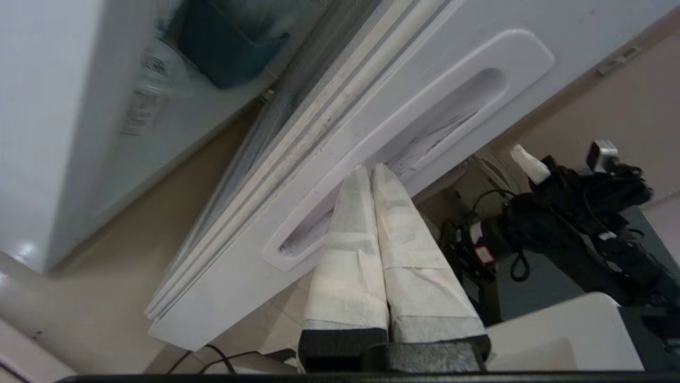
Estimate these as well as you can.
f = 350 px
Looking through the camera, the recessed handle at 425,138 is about 15 centimetres away.
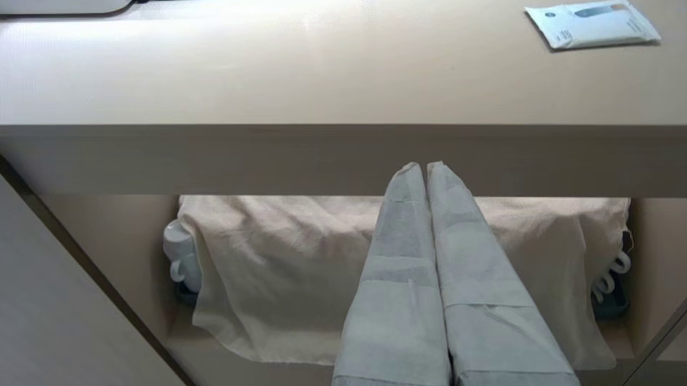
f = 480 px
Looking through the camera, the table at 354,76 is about 48 centimetres away.
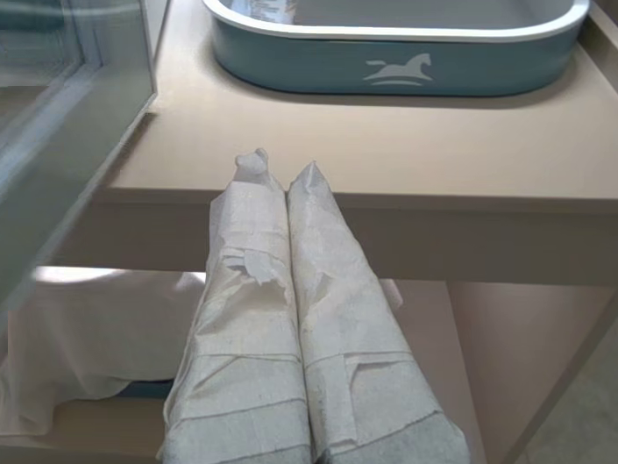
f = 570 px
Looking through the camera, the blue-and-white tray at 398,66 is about 48 centimetres away.
